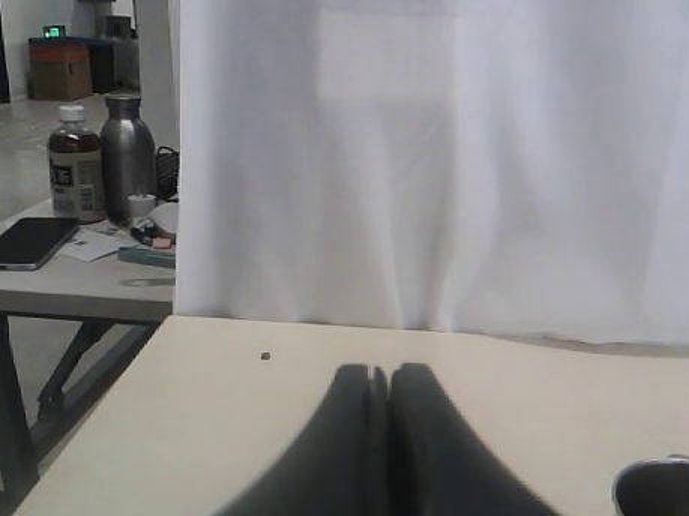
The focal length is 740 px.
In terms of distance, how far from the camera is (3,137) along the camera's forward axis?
13.948ft

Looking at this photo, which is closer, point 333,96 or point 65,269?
point 333,96

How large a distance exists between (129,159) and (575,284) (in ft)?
2.122

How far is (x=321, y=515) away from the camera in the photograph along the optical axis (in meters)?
0.072

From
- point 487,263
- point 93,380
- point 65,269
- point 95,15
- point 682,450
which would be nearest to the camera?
point 682,450

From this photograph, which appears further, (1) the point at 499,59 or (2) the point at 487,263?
(2) the point at 487,263

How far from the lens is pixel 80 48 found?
4.814 m

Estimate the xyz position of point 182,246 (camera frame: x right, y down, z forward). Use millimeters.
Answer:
(-152, -11, 707)

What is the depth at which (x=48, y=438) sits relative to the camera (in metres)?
1.182

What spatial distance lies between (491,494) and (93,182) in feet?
3.375

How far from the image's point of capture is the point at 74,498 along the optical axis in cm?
48.1

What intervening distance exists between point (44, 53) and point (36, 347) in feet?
10.968

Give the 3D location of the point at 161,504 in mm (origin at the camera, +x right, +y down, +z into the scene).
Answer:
(-114, 154, 474)

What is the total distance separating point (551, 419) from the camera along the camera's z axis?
568 mm

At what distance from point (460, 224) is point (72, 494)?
0.377 meters

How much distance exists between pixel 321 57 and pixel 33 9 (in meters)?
4.751

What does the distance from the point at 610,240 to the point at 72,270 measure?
0.590m

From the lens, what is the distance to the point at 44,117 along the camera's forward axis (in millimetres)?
4853

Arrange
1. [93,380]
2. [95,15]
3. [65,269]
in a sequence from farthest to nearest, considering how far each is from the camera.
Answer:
[95,15] → [93,380] → [65,269]

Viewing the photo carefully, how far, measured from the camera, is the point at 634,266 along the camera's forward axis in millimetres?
668

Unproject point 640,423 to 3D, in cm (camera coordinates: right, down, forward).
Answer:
(22.8, 12.8, 56.0)

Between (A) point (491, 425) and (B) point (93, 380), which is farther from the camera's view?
(B) point (93, 380)

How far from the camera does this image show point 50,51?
4.770m
